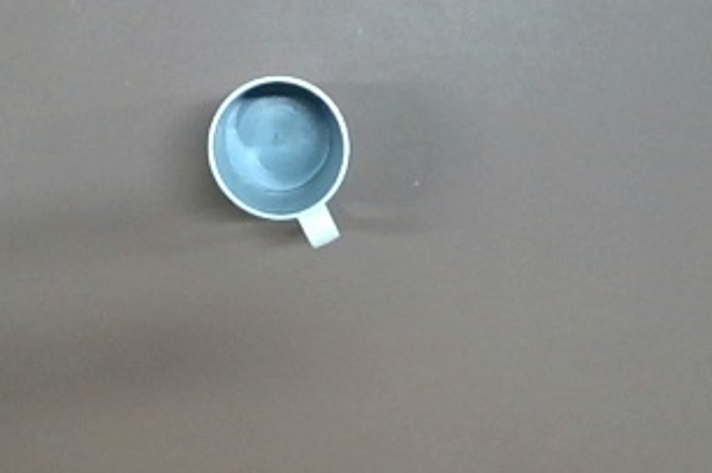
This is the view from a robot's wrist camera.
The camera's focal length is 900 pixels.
the cup at x=277, y=140 real width (cm) ... 9.0
camera depth of the cup at x=277, y=140 (cm) ... 60.7
